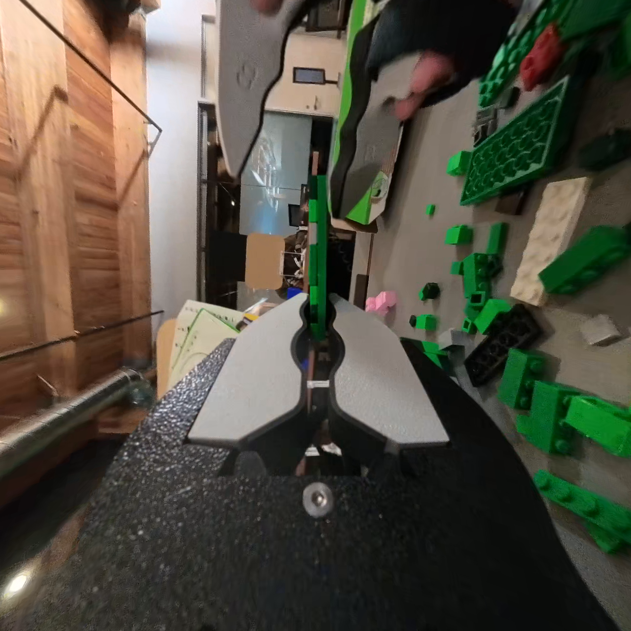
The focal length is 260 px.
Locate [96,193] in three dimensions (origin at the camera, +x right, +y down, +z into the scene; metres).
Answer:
(-2.649, -1.477, 3.202)

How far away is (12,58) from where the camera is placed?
7.171 ft

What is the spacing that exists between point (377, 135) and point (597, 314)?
0.117 meters

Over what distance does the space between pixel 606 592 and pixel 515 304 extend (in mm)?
98

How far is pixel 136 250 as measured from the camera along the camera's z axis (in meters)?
3.663

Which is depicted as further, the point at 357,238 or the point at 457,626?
the point at 357,238

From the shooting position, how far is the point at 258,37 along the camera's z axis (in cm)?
9.6

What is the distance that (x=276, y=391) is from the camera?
0.076 metres

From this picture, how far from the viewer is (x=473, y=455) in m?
0.061

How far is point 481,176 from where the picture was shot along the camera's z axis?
14.7 cm

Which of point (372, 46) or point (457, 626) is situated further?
point (372, 46)

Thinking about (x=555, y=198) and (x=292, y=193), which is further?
(x=292, y=193)

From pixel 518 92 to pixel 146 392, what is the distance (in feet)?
12.501

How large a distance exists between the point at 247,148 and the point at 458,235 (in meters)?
0.130

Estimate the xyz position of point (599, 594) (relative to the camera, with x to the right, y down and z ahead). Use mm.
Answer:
(88, 87, 82)

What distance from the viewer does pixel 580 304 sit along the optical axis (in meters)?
0.095

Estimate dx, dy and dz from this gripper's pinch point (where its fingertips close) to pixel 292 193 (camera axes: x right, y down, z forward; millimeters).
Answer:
(-333, -1713, 3600)

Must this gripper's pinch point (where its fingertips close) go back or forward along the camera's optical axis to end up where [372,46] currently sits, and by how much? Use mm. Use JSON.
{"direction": "back", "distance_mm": 30}

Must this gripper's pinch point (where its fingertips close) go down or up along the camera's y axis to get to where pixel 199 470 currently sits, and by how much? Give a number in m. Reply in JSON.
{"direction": "down", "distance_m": 0.043}

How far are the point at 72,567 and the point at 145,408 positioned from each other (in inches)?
152.44

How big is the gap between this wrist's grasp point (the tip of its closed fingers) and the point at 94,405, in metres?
3.127

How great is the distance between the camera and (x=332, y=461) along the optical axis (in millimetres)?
455

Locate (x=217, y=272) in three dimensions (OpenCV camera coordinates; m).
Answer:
(-0.585, -0.259, 1.584)

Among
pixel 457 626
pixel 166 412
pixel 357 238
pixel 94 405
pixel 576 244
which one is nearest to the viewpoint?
pixel 457 626

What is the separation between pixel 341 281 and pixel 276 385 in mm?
1865

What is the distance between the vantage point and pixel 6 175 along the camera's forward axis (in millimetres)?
2272

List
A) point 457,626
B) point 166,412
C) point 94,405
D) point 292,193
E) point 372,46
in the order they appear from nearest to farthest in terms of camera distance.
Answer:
point 457,626
point 166,412
point 372,46
point 94,405
point 292,193
